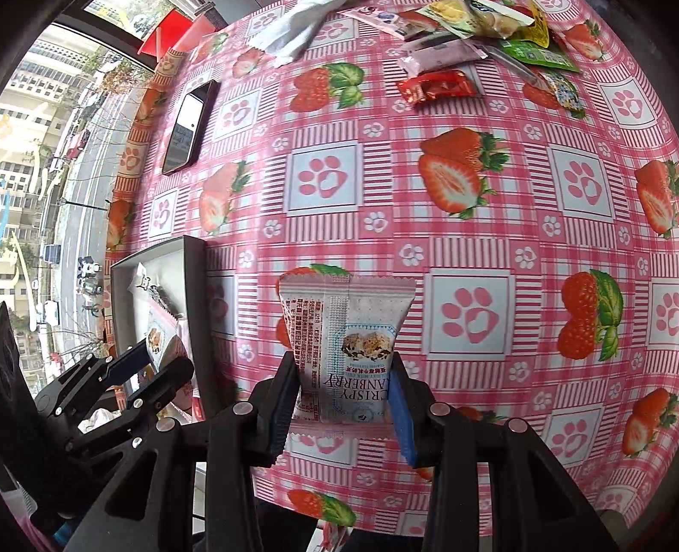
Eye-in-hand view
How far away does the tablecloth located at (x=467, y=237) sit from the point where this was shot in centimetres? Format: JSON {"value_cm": 19.0}
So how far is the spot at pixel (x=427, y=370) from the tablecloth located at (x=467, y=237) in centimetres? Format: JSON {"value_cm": 11.1}
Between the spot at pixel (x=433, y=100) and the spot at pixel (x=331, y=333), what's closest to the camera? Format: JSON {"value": "spot at pixel (x=331, y=333)"}
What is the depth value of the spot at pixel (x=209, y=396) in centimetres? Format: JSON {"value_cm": 23.8}
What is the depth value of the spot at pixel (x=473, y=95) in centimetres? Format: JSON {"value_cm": 18.7}
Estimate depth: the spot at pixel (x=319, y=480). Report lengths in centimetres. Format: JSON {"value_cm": 21.5}
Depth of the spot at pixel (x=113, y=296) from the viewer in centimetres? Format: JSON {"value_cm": 29.6}
